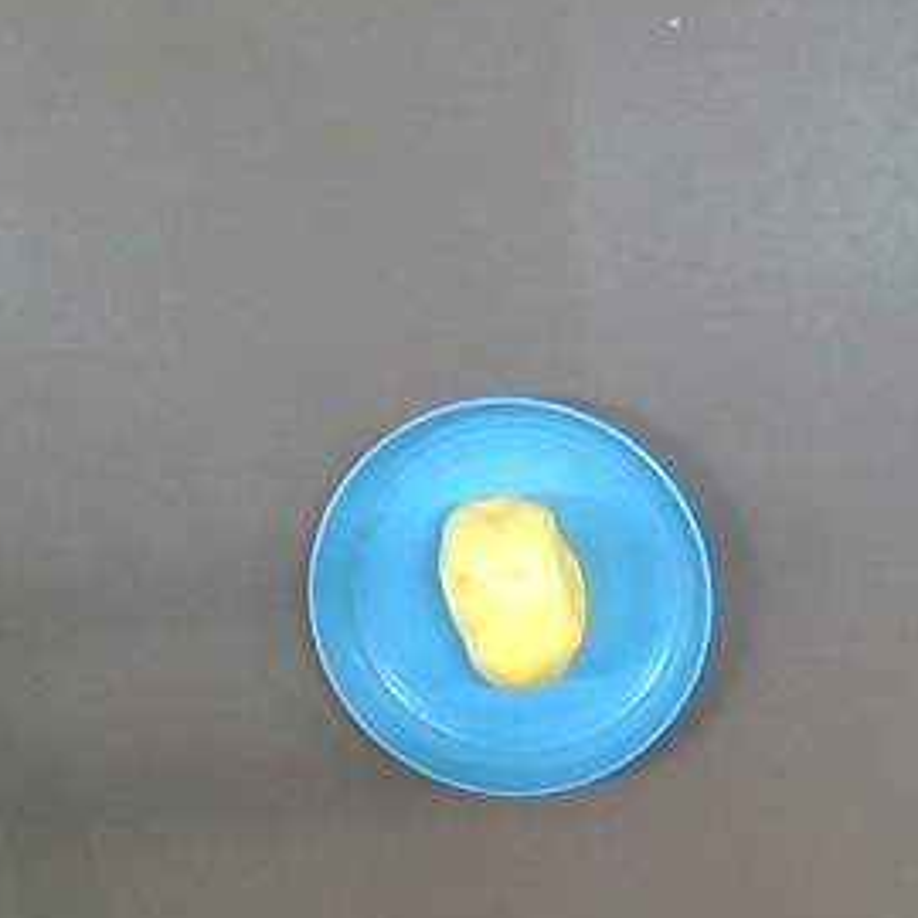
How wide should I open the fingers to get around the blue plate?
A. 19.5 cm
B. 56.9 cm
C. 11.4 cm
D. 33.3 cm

A.

